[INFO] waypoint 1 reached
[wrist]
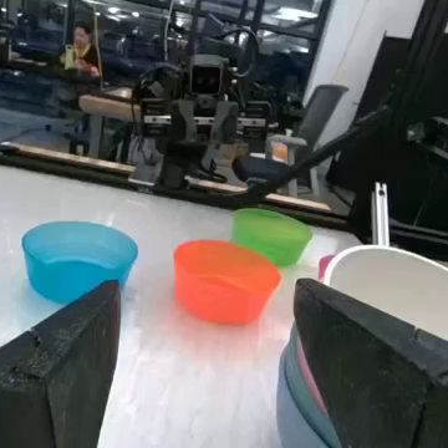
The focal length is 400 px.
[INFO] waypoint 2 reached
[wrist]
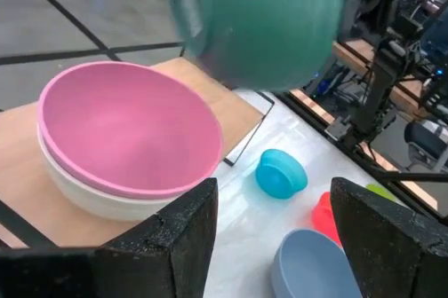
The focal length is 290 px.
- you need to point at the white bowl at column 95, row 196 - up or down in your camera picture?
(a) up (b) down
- b
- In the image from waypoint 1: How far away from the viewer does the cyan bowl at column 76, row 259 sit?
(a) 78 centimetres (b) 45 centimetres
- b
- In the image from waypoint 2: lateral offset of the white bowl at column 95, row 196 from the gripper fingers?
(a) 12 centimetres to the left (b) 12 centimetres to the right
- a
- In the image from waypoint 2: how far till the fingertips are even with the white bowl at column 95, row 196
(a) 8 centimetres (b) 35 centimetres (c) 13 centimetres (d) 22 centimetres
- a
